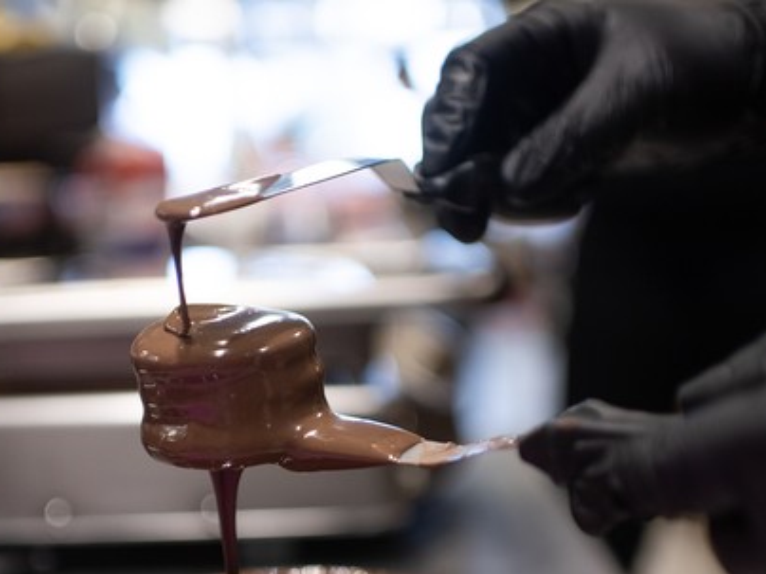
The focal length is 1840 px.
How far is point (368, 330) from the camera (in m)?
0.95
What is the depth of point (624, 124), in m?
0.73
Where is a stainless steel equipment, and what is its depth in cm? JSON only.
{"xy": [42, 402], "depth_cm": 90.1}
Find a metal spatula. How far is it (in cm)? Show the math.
Pixel: (283, 186)
Edges: (158, 209), (410, 169)
Apparent size = sqrt((410 - 158)**2 + (209 - 169)**2) = 255 px
Real size ~ 8.2 cm
Depth = focal length * real size / apparent size = 1840 * 8.2 / 255 = 59.2 cm
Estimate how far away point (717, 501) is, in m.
0.53
